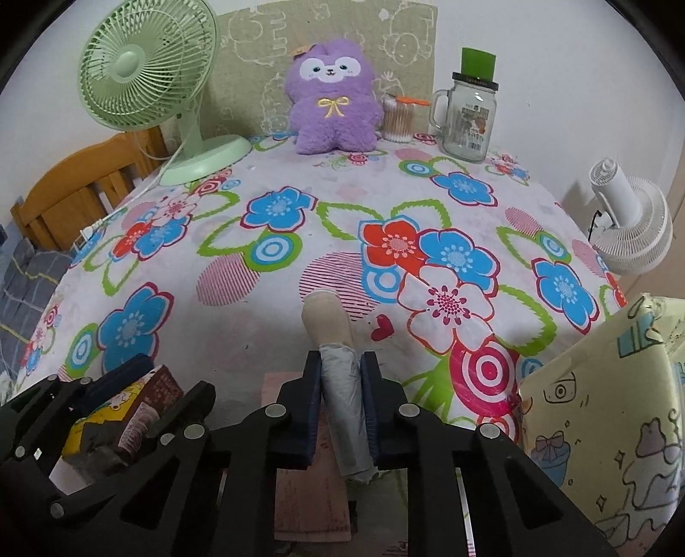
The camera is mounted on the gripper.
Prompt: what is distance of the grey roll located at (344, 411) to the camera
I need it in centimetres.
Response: 10 cm

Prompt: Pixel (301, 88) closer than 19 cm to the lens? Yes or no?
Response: No

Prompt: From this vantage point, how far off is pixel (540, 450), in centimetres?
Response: 8 cm

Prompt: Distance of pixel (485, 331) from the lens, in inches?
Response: 6 in

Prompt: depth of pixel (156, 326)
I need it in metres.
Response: 0.16 m

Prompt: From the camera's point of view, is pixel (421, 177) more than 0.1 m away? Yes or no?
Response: Yes

